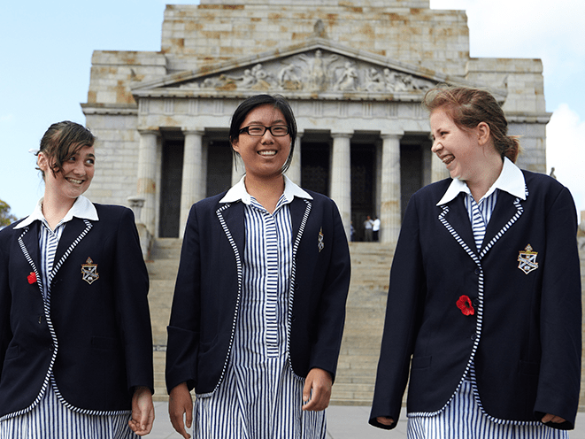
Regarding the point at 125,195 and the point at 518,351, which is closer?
the point at 518,351

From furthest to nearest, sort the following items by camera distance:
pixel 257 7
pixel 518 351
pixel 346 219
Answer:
pixel 257 7 → pixel 346 219 → pixel 518 351

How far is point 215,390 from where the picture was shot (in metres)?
3.85

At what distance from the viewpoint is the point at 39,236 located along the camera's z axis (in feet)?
13.5

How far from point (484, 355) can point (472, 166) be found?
959 millimetres

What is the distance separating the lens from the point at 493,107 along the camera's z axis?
3.85 meters

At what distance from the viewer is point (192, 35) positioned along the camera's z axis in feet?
138

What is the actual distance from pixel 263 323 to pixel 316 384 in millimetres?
414

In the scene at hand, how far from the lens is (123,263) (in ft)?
13.4

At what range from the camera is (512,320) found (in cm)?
357

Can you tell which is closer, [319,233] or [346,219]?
[319,233]

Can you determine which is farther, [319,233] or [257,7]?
[257,7]

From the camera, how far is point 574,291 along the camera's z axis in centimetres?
355

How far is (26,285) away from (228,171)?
36.6m

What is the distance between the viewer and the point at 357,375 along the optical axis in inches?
651

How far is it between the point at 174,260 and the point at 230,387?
25.2 meters

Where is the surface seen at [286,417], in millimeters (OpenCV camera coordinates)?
(-32, 1010, 3817)

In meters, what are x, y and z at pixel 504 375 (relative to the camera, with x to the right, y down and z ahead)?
(0.98, 0.72, 3.48)

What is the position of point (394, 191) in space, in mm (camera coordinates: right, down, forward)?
(4972, -1363, 36744)

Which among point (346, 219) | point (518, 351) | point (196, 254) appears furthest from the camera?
point (346, 219)

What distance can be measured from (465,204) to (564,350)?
879mm

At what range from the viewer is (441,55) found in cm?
4198

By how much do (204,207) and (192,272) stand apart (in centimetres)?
40
